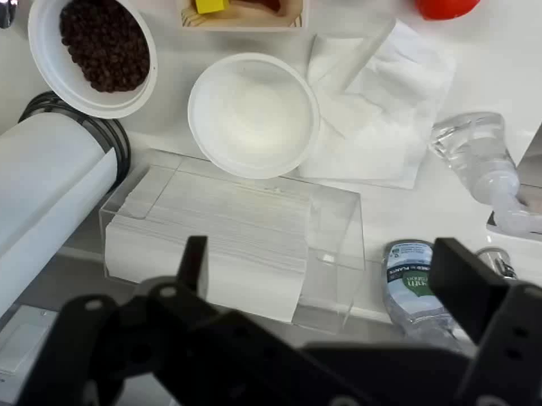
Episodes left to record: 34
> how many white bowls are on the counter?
two
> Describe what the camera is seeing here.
A top-down view of a white counter with two white bowls, a clear box of folded paper towels or napkins, a paper roll, crumpled tissues and clear bottles, with a black gripper at the bottom.
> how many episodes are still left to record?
34 episodes
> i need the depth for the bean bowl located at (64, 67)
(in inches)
19.5 inches
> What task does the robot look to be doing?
Unclear, maybe handling items on a counter
